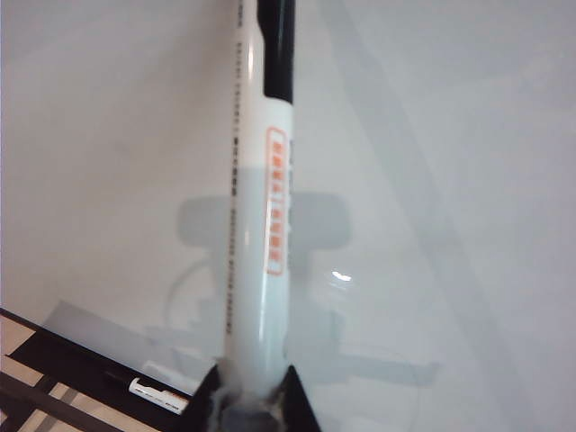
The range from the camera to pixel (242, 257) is 89 mm.
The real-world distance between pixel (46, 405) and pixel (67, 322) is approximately 78 mm.
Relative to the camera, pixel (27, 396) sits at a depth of 397 mm.
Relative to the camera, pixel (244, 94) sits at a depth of 90 mm.
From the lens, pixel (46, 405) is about 392 mm away.
